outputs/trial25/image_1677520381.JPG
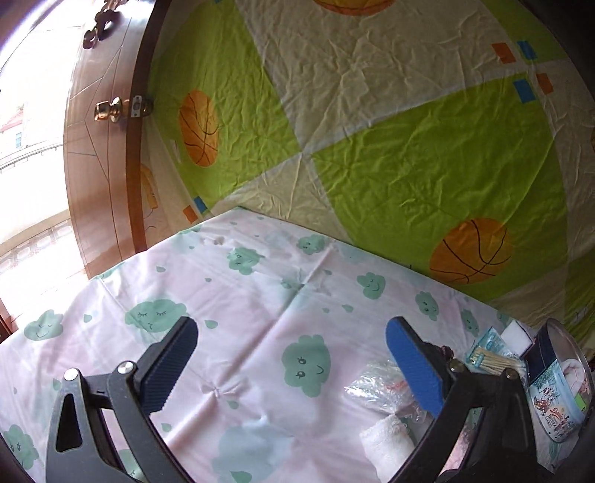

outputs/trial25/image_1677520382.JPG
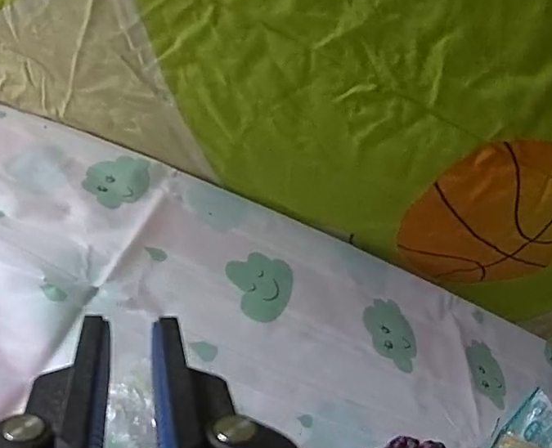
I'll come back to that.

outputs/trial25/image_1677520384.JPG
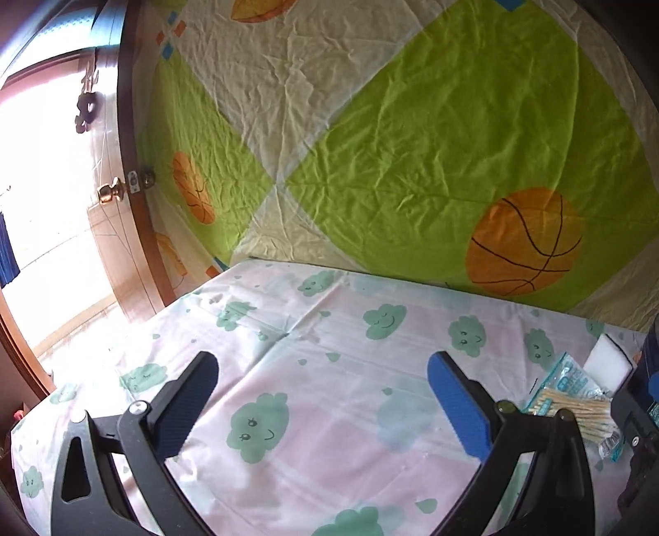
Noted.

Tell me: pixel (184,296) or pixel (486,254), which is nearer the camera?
Pixel (486,254)

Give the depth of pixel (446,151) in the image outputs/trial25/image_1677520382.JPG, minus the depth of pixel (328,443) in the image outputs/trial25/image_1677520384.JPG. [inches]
6 in

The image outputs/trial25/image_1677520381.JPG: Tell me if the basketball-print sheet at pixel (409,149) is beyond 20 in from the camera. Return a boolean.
False

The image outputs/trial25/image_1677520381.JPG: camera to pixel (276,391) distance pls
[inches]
~6 in

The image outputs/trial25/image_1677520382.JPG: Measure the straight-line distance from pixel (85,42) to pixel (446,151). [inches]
~10 in

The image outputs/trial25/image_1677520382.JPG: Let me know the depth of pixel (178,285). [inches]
~11 in

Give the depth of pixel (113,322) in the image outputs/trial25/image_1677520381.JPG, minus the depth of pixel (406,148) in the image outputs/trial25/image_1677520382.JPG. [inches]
-6 in

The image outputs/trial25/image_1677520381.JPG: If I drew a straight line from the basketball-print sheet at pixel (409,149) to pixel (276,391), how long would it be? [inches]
~13 in

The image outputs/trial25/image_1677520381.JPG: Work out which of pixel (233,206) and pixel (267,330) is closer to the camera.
Pixel (267,330)

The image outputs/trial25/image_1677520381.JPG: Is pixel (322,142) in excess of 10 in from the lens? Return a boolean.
True

